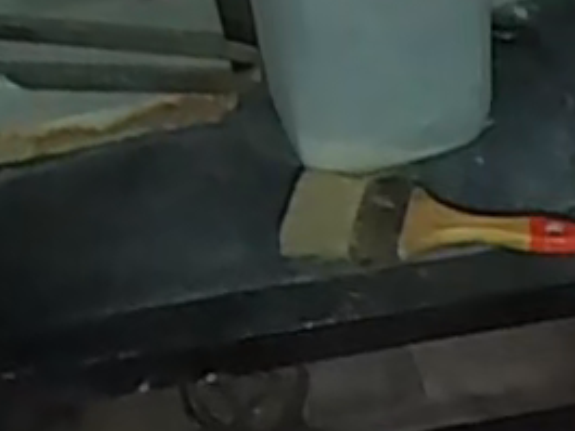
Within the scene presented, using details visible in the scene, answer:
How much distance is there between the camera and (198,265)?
0.85 metres

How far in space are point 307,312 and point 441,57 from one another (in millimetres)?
181

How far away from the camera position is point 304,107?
83.9 cm

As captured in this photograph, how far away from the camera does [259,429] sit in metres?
1.57

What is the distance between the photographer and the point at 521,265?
0.80 meters

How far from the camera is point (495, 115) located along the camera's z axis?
904 millimetres

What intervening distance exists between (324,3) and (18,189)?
259 millimetres

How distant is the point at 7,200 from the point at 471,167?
0.31 metres

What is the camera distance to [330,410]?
157.2 centimetres

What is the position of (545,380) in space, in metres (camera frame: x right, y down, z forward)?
(0.317, 0.203, 1.586)

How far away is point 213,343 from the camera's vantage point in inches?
31.70

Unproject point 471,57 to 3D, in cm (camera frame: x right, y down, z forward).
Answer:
(11.8, -10.2, 82.6)

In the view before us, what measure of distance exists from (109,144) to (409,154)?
20.7 centimetres

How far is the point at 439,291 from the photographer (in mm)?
801

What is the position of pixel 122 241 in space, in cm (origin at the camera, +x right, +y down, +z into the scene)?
(-10.6, 1.7, 86.5)

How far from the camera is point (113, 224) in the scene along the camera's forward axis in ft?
2.88

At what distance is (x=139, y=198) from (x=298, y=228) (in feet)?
0.40

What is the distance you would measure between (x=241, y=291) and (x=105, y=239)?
0.352 ft
